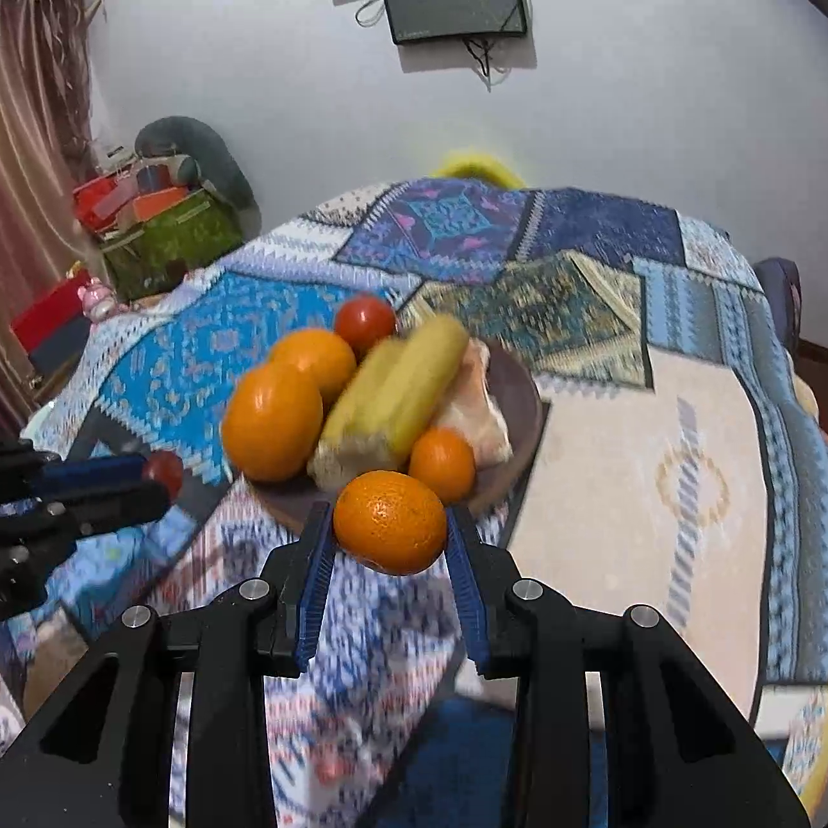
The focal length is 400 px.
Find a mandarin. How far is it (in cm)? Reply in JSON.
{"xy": [389, 522], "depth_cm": 10.2}
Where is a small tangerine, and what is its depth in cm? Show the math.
Location: (442, 463)
Edge pixels: (417, 440), (473, 487)
Size in pixels = sqrt((473 - 417)^2 + (487 - 440)^2) = 73 px
Actual size: about 3.5 cm
Distance = focal length * actual size / size in pixels = 400 * 3.5 / 73 = 19.2 cm
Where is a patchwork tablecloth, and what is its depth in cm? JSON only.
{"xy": [686, 444], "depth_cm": 19.9}
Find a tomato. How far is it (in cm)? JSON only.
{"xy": [364, 319], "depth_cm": 27.8}
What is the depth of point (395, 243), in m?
0.439
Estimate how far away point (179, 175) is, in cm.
113.6
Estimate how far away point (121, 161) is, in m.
1.226
